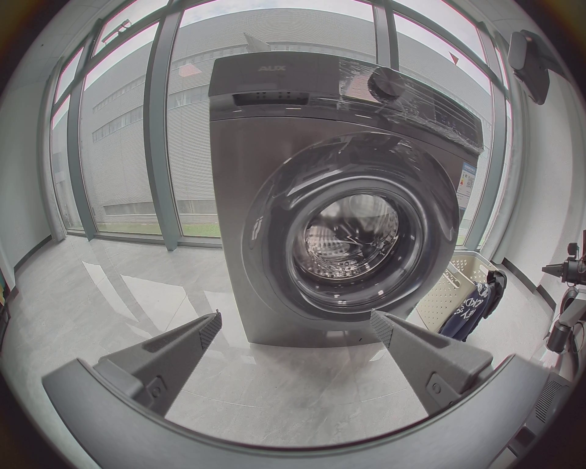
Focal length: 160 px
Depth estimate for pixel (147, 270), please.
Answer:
84.8 cm
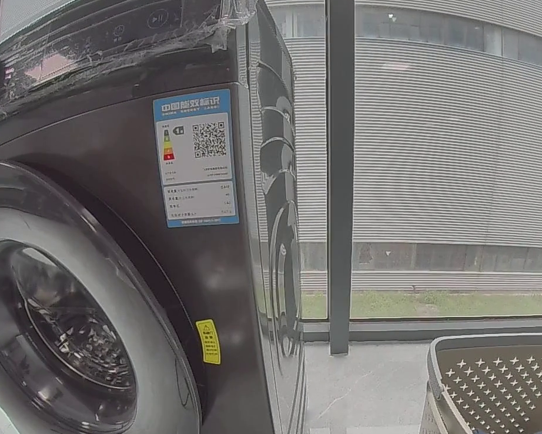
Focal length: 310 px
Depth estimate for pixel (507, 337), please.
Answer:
43.2 cm
